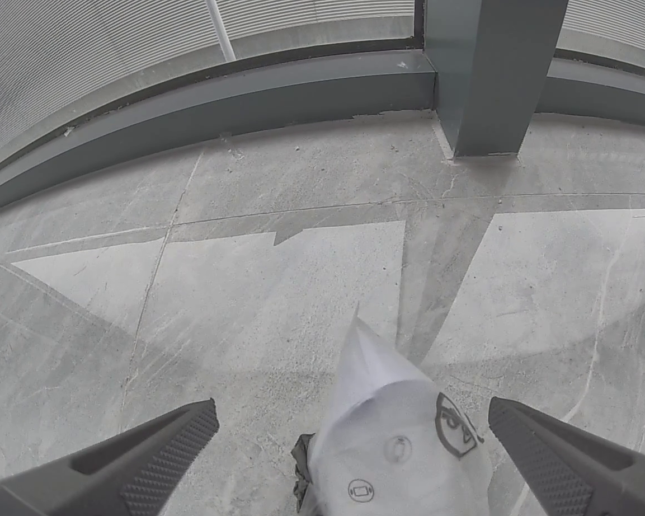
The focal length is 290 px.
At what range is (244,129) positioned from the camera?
0.294 metres

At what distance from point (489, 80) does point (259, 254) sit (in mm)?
211

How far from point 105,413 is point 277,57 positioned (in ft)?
1.259

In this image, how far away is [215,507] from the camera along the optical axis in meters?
0.131

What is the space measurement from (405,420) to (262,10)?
41.4 cm

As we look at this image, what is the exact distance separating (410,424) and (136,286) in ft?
0.761

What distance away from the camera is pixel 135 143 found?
0.306 metres

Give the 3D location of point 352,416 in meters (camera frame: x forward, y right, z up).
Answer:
(0.079, 0.008, -0.047)

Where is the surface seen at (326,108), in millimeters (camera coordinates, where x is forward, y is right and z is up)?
(275, 3, 152)

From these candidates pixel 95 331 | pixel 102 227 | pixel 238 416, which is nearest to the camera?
pixel 238 416

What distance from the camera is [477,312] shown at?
16.3 cm

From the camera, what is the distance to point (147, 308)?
0.206 metres

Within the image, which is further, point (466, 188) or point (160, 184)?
point (160, 184)

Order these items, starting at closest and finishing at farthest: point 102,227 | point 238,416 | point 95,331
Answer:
point 238,416 < point 95,331 < point 102,227

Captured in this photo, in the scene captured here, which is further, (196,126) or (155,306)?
(196,126)

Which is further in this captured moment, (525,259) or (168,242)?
(168,242)

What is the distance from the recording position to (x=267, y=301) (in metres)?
0.192

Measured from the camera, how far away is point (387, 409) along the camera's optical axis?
7.6 centimetres

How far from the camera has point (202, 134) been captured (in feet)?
0.980

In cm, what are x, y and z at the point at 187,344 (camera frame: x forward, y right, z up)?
(18.5, -9.3, -5.8)

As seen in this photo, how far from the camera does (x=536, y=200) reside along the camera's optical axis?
0.194 meters

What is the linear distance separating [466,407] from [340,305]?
0.097 m

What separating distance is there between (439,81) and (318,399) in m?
0.279
